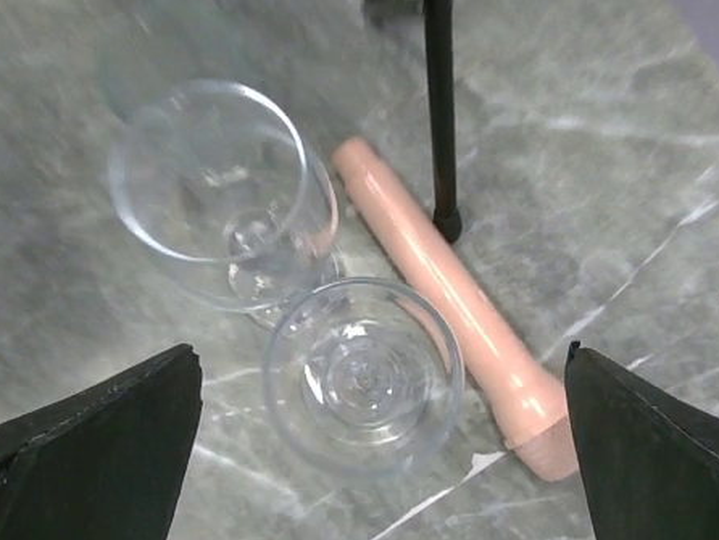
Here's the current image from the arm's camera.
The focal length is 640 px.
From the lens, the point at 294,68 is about 43.0 cm away.
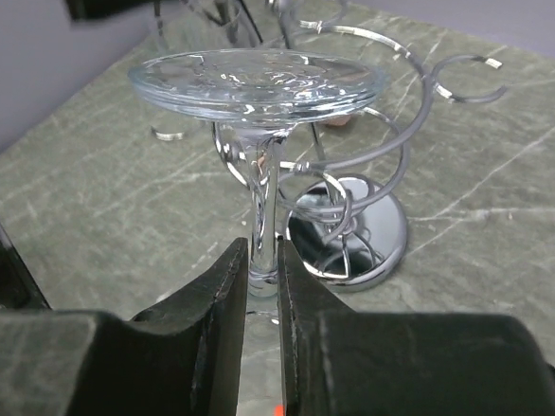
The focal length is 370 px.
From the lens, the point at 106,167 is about 61.4 cm away.
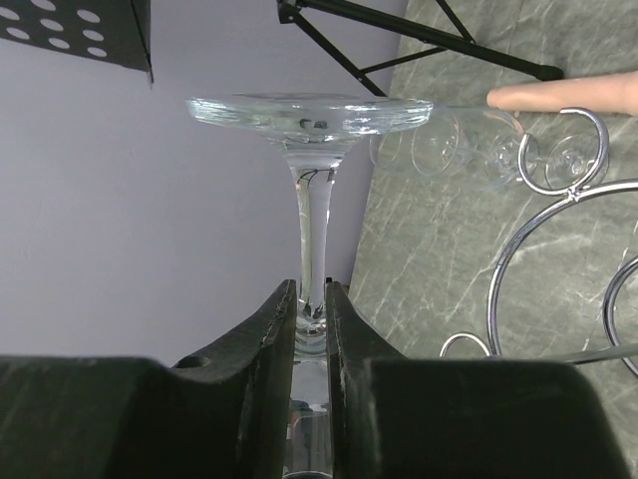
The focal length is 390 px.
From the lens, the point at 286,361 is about 10.6 cm away.
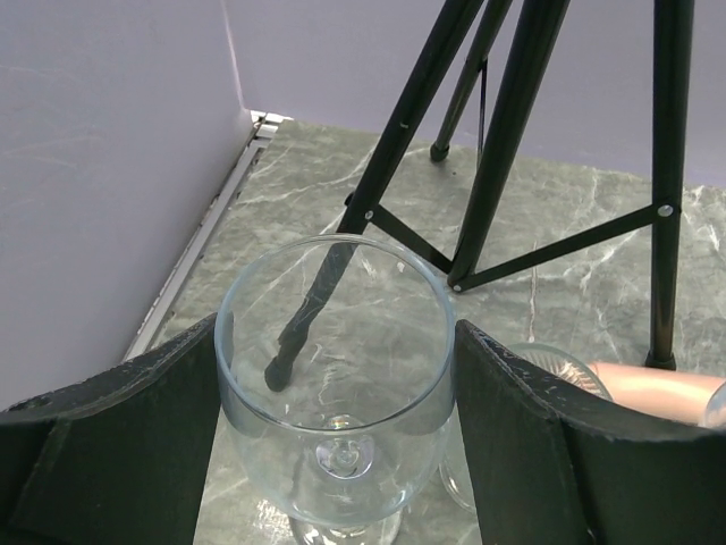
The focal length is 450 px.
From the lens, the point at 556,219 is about 41.6 cm away.
